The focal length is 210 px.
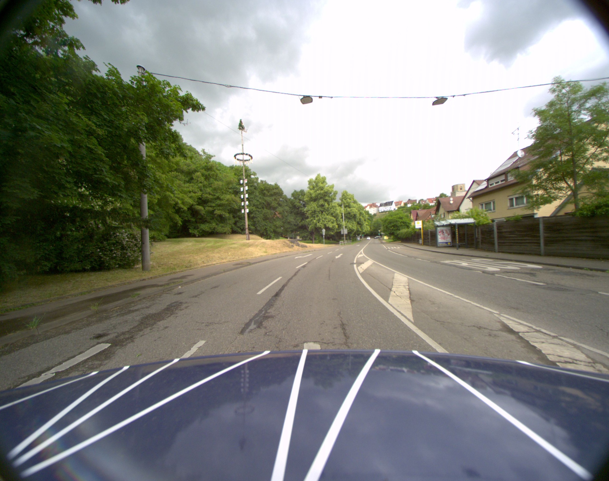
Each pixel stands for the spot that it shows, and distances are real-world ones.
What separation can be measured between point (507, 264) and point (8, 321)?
17.9m

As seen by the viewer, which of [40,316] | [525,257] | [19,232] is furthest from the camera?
[525,257]

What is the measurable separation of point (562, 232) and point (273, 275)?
14.2m

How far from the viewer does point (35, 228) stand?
5777mm

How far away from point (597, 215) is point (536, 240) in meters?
3.03

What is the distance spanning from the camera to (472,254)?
50.1 feet

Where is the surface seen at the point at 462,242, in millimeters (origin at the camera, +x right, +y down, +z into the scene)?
(15505, -51, 21192)

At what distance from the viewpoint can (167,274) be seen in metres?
10.3

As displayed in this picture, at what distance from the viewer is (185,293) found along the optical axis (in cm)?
728

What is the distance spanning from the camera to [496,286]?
6929mm

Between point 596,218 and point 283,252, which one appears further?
point 283,252

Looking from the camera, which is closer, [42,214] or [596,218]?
[42,214]

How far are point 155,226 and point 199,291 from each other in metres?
4.13

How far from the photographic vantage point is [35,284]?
25.9ft

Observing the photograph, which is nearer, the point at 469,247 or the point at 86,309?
the point at 86,309

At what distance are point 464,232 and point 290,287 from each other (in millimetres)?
20649

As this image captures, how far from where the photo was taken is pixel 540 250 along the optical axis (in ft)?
37.7

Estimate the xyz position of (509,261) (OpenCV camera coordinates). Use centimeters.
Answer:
(1061, 97, 1113)

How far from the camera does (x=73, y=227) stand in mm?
6698

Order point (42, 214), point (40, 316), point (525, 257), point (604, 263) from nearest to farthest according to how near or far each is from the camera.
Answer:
1. point (40, 316)
2. point (42, 214)
3. point (604, 263)
4. point (525, 257)

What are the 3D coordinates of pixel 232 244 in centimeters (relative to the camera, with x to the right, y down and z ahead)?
(-901, 25, 2628)

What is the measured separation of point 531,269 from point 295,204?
189 feet

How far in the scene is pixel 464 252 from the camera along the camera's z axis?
1682cm
